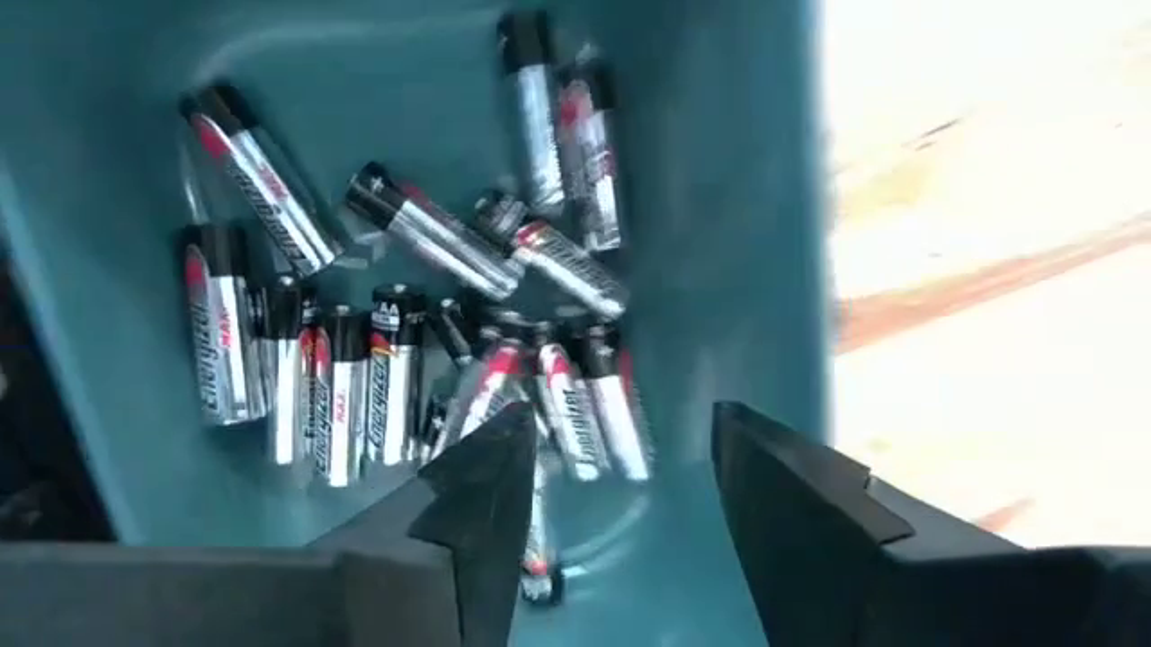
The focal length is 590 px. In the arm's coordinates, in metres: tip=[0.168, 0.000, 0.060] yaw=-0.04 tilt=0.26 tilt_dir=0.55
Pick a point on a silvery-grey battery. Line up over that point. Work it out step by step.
Silvery-grey battery: at (218, 114)
Where the gripper would land: (572, 354)
Error right in the picture ≈ -0.085 m
Error up in the picture ≈ 0.063 m
Picture right, in the arm's axes = (cos(yaw), sin(yaw)) = (cos(-0.04), sin(-0.04)) = (0.999, -0.040)
Picture up, in the arm's axes = (-sin(yaw), cos(yaw)) = (0.040, 0.999)
Move = error right × picture right + error up × picture up = -0.085 × (0.999, -0.040) + 0.063 × (0.040, 0.999) = (-0.082, 0.066) m
Goal = tip + move = (0.168, 0.000) + (-0.082, 0.066) = (0.086, 0.066) m
Distance to move = √((-0.082)² + 0.066²) = 0.105 m
Lined up before the move (within 0.02 m)? 0.105 ≥ 0.02, so no
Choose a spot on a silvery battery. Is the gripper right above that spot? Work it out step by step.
Silvery battery: at (342, 335)
Where the gripper would land: (572, 354)
Error right in the picture ≈ -0.061 m
Error up in the picture ≈ 0.008 m
Picture right, in the arm's axes = (cos(yaw), sin(yaw)) = (cos(-0.04), sin(-0.04)) = (0.999, -0.040)
Picture up, in the arm's axes = (-sin(yaw), cos(yaw)) = (0.040, 0.999)
Move = error right × picture right + error up × picture up = -0.061 × (0.999, -0.040) + 0.008 × (0.040, 0.999) = (-0.061, 0.010) m
Goal = tip + move = (0.168, 0.000) + (-0.061, 0.010) = (0.107, 0.010) m
Distance to move = √((-0.061)² + 0.010²) = 0.062 m
Lined up (within 0.02 m)? 0.062 ≥ 0.02, so no
